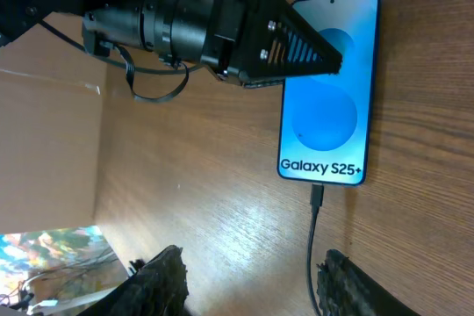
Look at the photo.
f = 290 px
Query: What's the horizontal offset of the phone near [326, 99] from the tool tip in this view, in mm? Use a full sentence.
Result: The TCP must translate sideways to align with the phone near [326, 99], by 60 mm to the right.
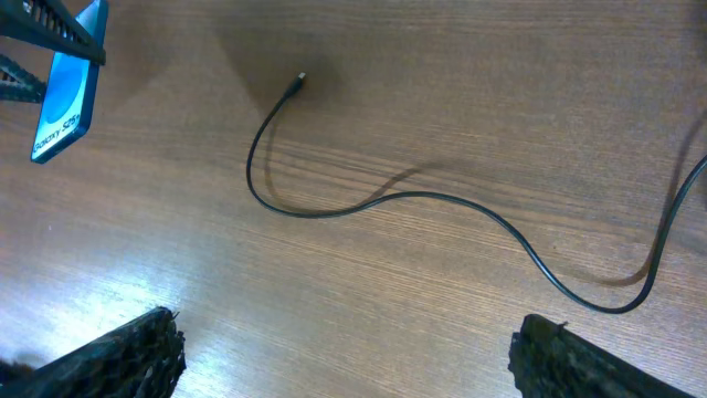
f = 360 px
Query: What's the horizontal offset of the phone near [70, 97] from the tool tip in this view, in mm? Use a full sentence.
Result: The TCP must translate sideways to align with the phone near [70, 97], by 237 mm to the left.
